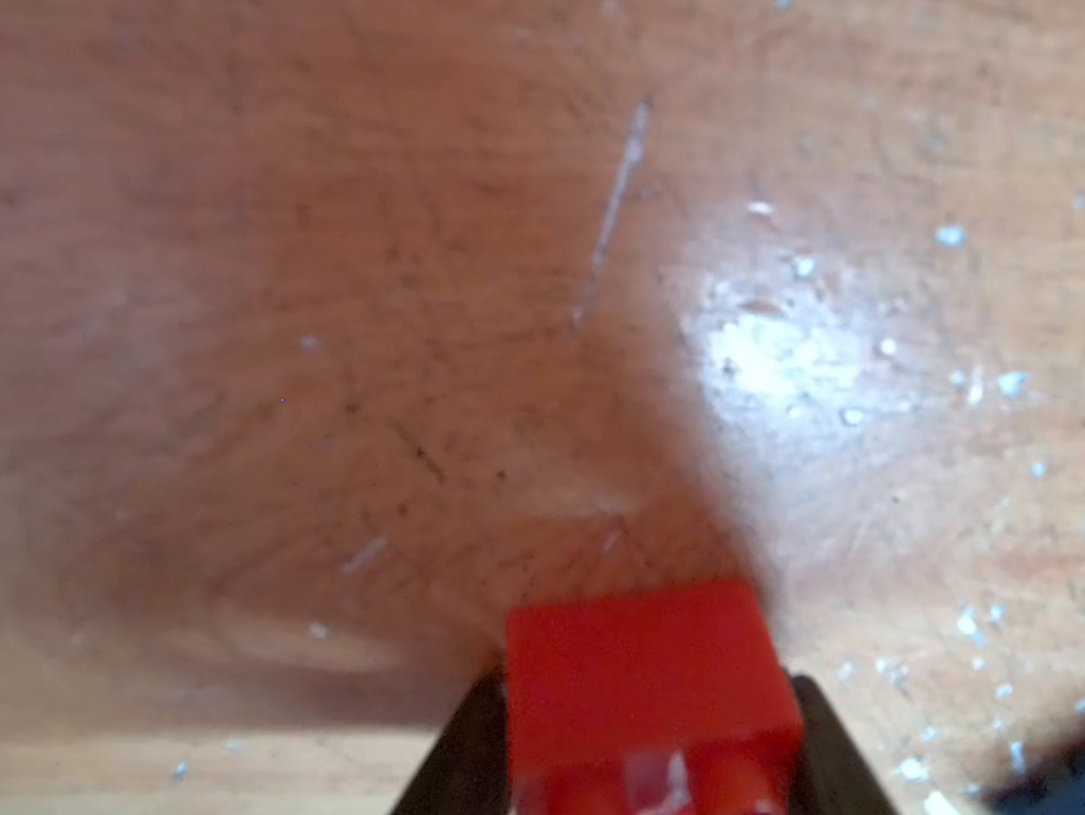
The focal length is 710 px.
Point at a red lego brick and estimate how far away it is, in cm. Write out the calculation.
Pixel: (650, 699)
Edge pixels: (513, 790), (799, 751)
Size in pixels = √((799 - 513)² + (790 - 751)²) = 289 px
Physical size ≈ 3.1 cm
Distance from the camera = focal length · physical size / size in pixels = 710 · 3.1 / 289 = 7.6 cm
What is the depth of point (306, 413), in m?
0.070
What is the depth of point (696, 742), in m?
0.076
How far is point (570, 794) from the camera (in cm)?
7.4
